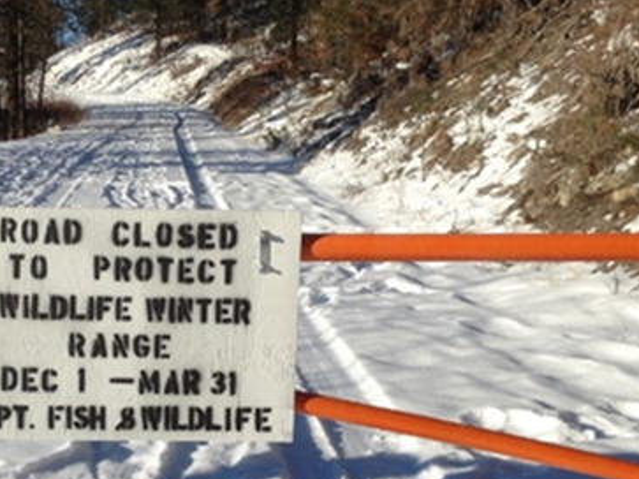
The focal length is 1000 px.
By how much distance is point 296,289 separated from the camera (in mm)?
3016

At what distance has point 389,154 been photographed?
1641 cm

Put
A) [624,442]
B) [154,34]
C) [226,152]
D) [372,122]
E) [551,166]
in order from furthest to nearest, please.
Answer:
[154,34]
[226,152]
[372,122]
[551,166]
[624,442]

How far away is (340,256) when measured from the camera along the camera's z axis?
3.02 meters

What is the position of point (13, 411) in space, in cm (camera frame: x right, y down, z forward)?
(-93, 52, 294)

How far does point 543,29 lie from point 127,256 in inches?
510

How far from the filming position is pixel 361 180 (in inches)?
635

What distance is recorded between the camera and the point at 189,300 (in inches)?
117

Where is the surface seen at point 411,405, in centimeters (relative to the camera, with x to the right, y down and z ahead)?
(48, 88, 537)

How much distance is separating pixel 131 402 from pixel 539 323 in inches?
176

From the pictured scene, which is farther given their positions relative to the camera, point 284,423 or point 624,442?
point 624,442

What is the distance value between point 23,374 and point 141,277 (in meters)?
0.47

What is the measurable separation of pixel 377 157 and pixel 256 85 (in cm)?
2092

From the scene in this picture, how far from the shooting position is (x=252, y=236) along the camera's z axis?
2.99 metres

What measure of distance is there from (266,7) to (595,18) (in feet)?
108

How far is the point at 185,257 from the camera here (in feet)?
9.65

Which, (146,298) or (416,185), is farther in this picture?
(416,185)

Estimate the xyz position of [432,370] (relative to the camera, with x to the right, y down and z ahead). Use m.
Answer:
(0.66, 0.78, 6.01)

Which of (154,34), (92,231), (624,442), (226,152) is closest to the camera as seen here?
(92,231)

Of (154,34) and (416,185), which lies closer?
(416,185)

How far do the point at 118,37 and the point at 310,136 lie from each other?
57.5 metres

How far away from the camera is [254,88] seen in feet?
120

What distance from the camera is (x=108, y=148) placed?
22999 millimetres
